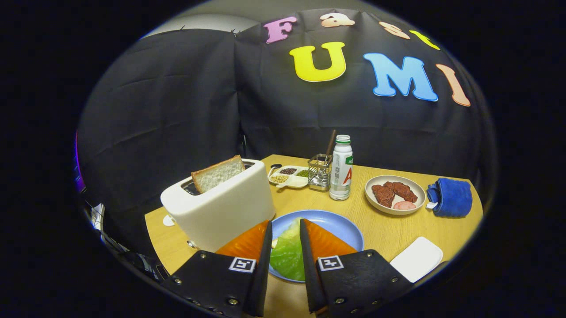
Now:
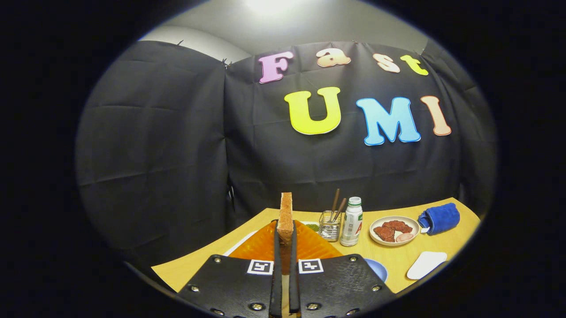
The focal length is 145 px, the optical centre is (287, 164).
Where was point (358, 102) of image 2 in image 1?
[365, 55]
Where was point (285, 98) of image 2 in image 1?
[290, 52]
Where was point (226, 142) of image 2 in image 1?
[237, 95]
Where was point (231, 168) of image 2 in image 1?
[243, 119]
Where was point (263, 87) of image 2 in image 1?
[269, 46]
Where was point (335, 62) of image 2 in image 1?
[339, 23]
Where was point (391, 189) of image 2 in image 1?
[402, 148]
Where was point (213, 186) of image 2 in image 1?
[224, 136]
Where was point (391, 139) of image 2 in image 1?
[404, 93]
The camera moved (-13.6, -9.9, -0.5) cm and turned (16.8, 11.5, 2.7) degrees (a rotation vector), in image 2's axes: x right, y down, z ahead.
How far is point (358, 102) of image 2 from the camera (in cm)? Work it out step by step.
Match in image 1: (365, 55)
Lens distortion: too large to triangulate
Depth: about 66.5 cm
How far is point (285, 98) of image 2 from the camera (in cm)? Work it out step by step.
Match in image 1: (290, 52)
Lens distortion: too large to triangulate
Depth: about 79.6 cm
